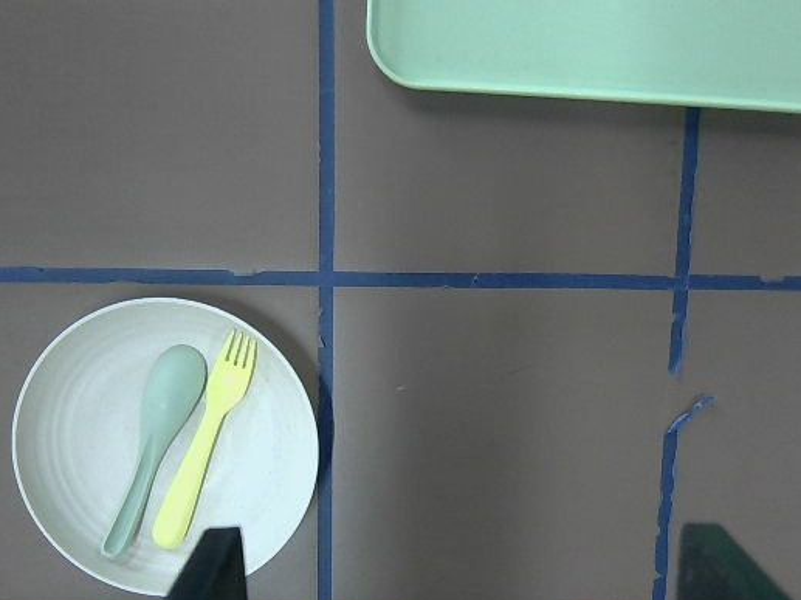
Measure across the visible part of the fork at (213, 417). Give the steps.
Actual size ≈ 15.5 cm
Edges: (159, 545), (248, 337)
Apparent size = √((248 − 159)² + (545 − 337)²) = 226 px
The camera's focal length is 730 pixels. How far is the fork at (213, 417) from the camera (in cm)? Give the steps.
Distance from the camera = focal length × actual size ÷ apparent size = 730 × 15.5 ÷ 226 = 50.1 cm
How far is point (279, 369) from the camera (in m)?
0.481
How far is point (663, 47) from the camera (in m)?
0.460
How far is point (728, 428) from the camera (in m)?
0.499
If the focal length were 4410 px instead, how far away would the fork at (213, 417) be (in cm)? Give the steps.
Distance from the camera = focal length × actual size ÷ apparent size = 4410 × 15.5 ÷ 226 = 302.5 cm
